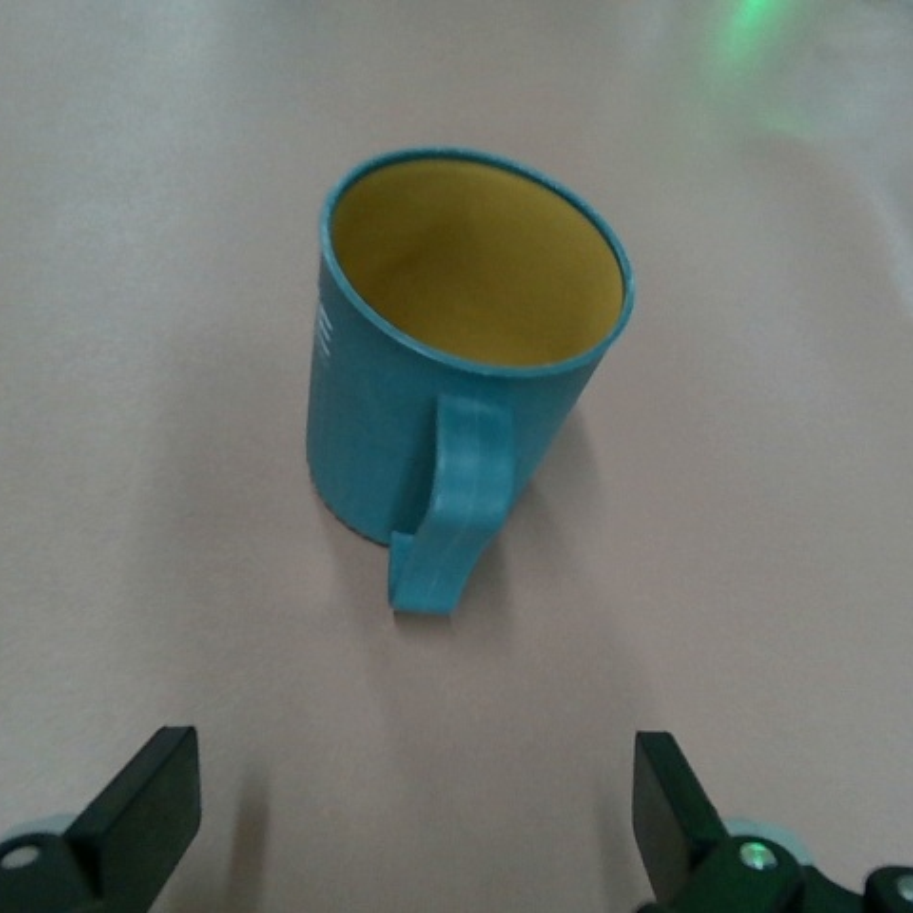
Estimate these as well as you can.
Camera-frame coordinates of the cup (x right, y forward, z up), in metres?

[0.004, 0.235, 0.057]

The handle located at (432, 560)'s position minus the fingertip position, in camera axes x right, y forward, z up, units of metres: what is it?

[0.002, 0.018, 0.039]

